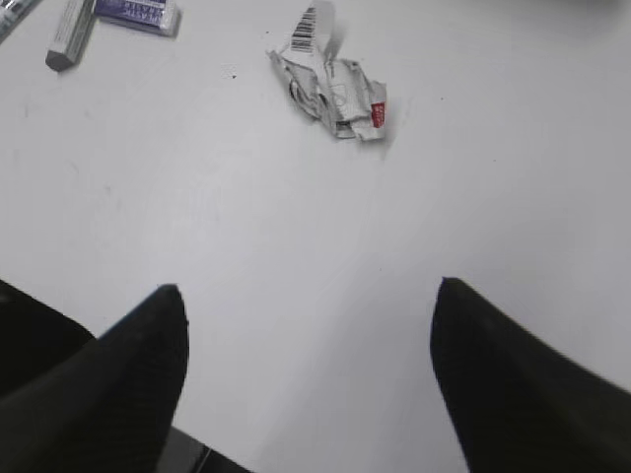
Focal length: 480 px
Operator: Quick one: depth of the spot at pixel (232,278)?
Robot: 28.8 cm.
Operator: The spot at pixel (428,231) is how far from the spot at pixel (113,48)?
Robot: 22.5 cm or so.
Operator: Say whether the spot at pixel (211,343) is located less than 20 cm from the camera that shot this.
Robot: no
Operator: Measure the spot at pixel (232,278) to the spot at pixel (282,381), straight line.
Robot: Just about 6.7 cm.
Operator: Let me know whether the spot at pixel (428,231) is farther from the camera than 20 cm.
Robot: yes
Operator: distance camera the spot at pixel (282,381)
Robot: 28.3 cm.
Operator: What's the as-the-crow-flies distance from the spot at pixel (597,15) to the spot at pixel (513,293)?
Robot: Approximately 18.6 cm.
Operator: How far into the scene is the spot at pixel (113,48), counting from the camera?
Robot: It's roughly 30.5 cm from the lens.
